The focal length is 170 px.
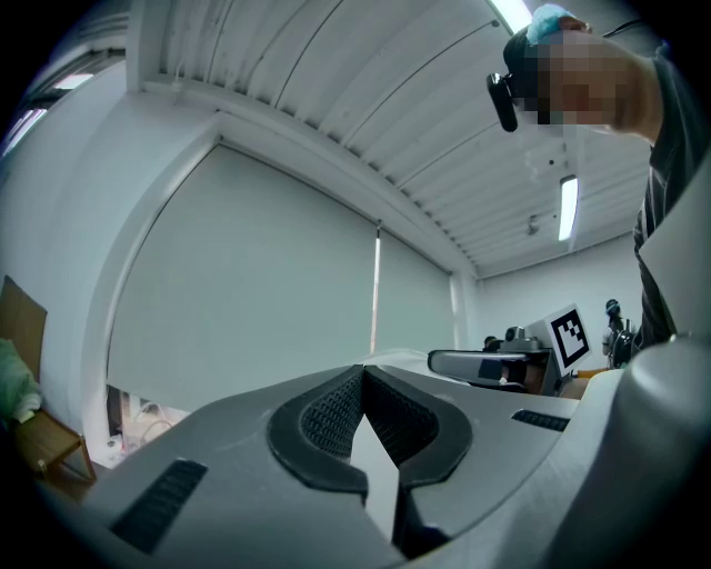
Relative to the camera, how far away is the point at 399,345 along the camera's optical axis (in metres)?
1.492

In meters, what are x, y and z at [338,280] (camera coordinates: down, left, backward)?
(-0.019, 0.151, -1.269)

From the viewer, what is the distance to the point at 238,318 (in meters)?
0.800

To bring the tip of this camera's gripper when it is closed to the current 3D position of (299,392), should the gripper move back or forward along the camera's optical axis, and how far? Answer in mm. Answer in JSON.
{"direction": "back", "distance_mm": 40}

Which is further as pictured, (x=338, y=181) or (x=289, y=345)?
(x=338, y=181)

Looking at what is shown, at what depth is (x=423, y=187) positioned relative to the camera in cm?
158.2

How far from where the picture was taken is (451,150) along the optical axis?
1.160 m

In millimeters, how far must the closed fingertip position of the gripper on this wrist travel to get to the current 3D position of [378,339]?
1333

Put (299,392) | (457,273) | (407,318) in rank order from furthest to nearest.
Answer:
(457,273)
(407,318)
(299,392)

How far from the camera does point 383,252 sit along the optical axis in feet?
5.496

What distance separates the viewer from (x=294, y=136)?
3.278ft

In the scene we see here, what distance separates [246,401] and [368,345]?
1314 millimetres

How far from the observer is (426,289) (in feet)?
6.548

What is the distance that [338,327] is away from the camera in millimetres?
1172

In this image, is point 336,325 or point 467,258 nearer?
point 336,325

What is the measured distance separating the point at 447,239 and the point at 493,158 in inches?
47.26

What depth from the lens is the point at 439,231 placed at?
205.2 cm

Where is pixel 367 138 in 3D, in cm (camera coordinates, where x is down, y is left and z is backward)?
(-124.8, -7.7, -118.2)

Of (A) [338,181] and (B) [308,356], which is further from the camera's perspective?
(A) [338,181]

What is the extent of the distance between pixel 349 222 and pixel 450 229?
1.487m

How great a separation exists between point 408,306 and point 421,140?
1.575 meters

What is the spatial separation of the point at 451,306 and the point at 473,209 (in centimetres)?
140.3

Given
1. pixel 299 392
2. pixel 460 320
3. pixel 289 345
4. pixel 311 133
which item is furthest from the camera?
pixel 460 320

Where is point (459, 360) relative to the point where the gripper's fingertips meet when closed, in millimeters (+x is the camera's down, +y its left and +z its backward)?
(33, -105, -52)

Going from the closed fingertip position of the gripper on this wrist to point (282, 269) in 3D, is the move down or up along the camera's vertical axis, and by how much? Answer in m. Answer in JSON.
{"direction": "up", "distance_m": 0.141}

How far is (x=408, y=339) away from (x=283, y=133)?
2.100 metres

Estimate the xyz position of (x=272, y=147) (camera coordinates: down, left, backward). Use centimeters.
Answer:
(-107.8, 67.6, -103.1)
